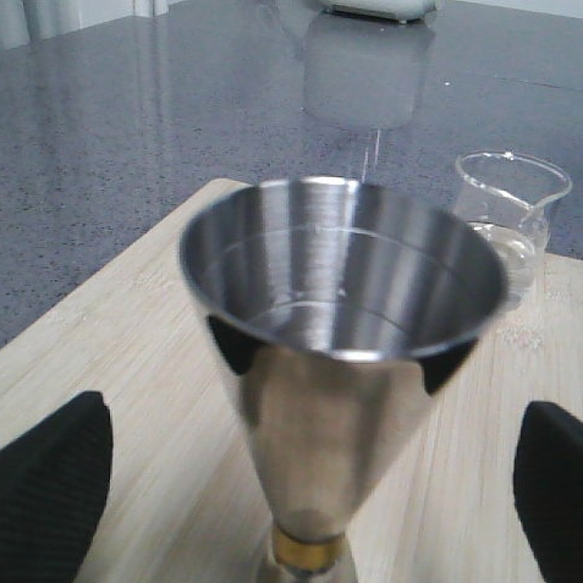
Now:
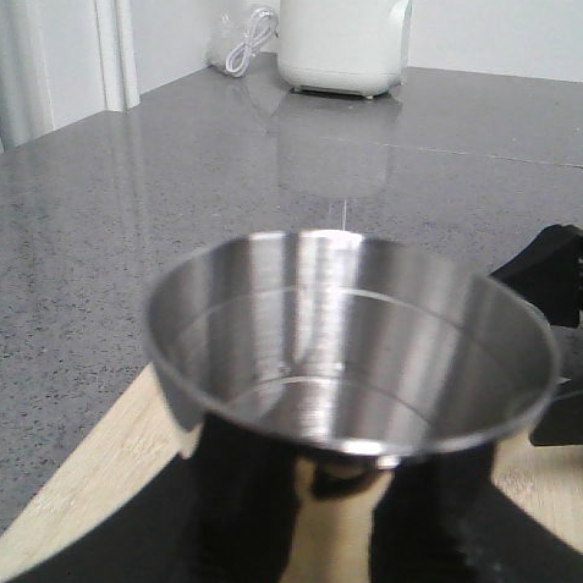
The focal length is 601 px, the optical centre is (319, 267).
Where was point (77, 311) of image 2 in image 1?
[96, 178]
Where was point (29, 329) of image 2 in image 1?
[49, 188]
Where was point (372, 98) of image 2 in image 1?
[405, 22]
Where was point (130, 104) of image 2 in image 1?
[158, 11]
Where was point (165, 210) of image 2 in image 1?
[188, 103]
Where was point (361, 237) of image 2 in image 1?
moved
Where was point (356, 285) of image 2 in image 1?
moved
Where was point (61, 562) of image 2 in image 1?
on the gripper
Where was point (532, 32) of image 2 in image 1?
out of view
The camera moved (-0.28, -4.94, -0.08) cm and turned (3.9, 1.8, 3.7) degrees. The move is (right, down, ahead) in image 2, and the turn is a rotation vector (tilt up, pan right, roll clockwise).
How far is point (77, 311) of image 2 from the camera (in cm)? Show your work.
Same point in image 1: (96, 178)
Lens distortion: small
Without the rotation = (96, 178) rotated by (-3.9, -1.8, -3.7) degrees = (72, 234)
Shift in y = 234 - 311 = -77 px
Pixels from centre = 234 - 267 = -33 px
Depth = (focal length * move down - pixels from centre * move ahead) / shift = (601 * (-4.94) - (-33) * (-0.08)) / (-77) = (-2968.94 - 2.64) / (-77) = -2971.58 / (-77) = 38.6 cm
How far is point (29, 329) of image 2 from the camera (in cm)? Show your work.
Same point in image 1: (49, 188)
Lens distortion: small
Without the rotation = (49, 188) rotated by (-3.9, -1.8, -3.7) degrees = (24, 247)
Shift in y = 247 - 329 = -82 px
Pixels from centre = 247 - 267 = -20 px
Depth = (focal length * move down - pixels from centre * move ahead) / shift = (601 * (-4.94) - (-20) * (-0.08)) / (-82) = (-2968.94 - 1.6) / (-82) = -2970.54 / (-82) = 36.2 cm
